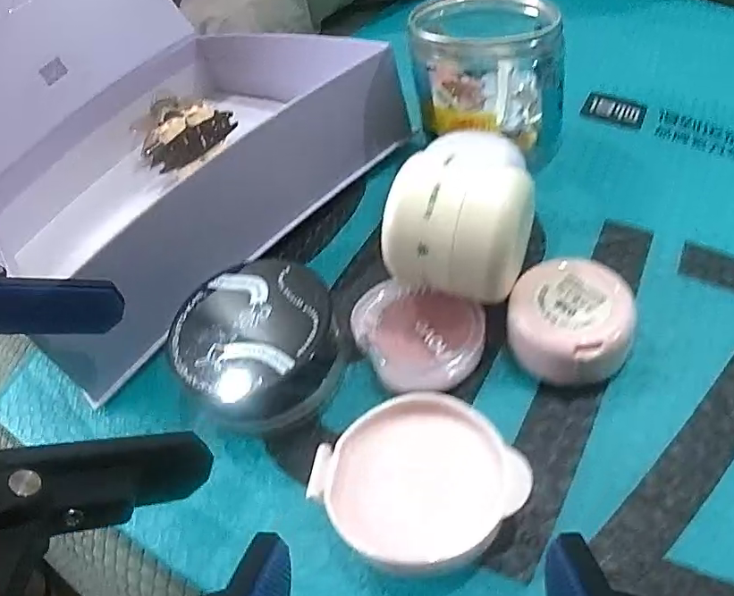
[request] Can you measure the pink lid @ column 417, row 488 to pixel column 71, row 211?
[reply] Approximately 13.3 inches
[request] I'm trying to tell which is farther from the camera, the pink lid @ column 417, row 488 or pixel column 719, row 272.
[reply] Pixel column 719, row 272
[request] camera to pixel column 71, row 211 distance pls
[reply] Approximately 14.4 inches
[request] Check whether the distance from the camera to pixel column 647, row 432 is below 3 inches.
[reply] No
[request] I'd like the distance from the camera to pixel column 732, row 588.
[reply] Approximately 5.0 inches
